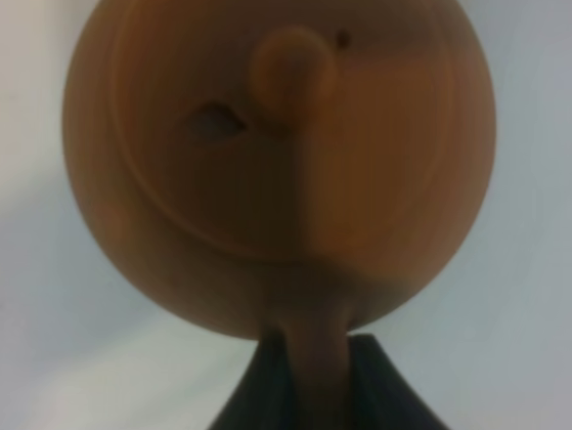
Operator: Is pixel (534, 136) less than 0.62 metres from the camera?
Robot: yes
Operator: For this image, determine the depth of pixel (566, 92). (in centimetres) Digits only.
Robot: 33.2
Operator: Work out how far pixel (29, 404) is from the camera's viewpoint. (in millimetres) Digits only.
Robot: 249
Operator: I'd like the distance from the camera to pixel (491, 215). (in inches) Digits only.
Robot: 13.5
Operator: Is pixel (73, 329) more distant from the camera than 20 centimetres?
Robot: yes
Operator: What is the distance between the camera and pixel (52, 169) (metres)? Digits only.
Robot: 0.208
